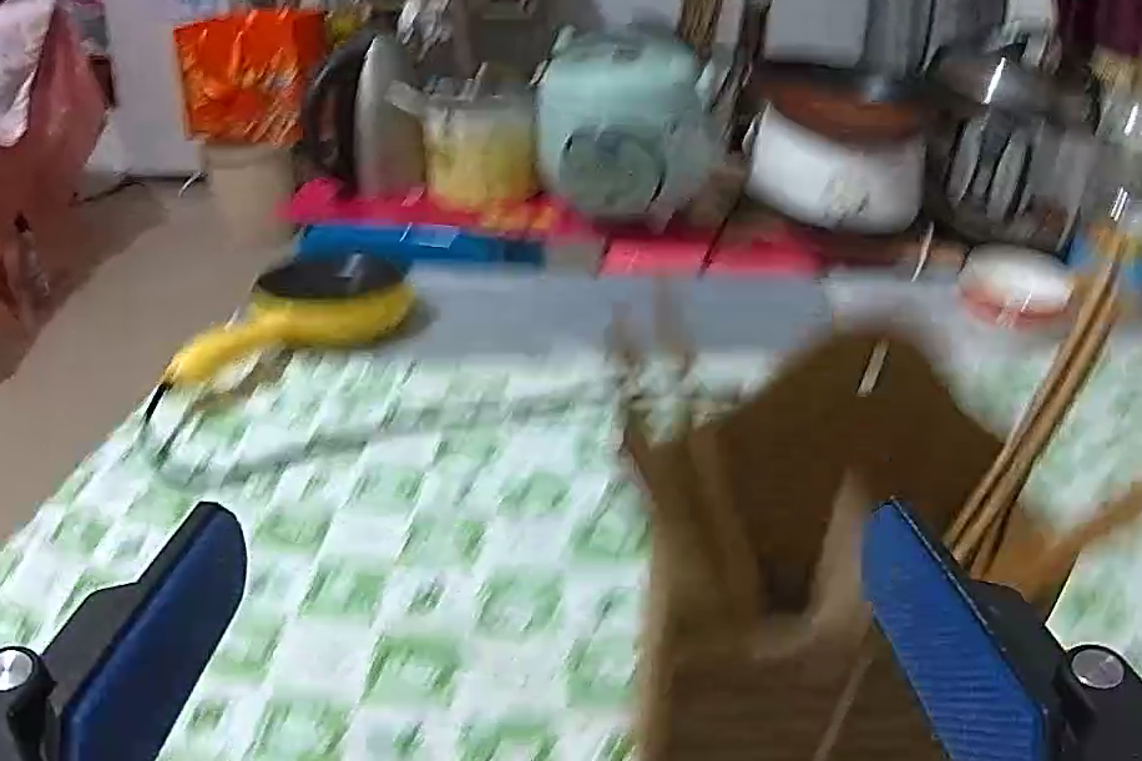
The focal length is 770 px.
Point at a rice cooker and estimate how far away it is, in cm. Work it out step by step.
Pixel: (631, 144)
Edges: (538, 125), (719, 129)
Apparent size = √((719 - 538)² + (129 - 125)²) = 181 px
Physical size ≈ 21.4 cm
Depth = focal length × physical size / apparent size = 770 × 21.4 / 181 = 91.0 cm
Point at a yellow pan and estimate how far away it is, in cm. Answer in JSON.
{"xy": [340, 302], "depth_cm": 66.1}
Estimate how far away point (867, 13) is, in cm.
204.4
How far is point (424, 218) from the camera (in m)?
0.973
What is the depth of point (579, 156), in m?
0.864
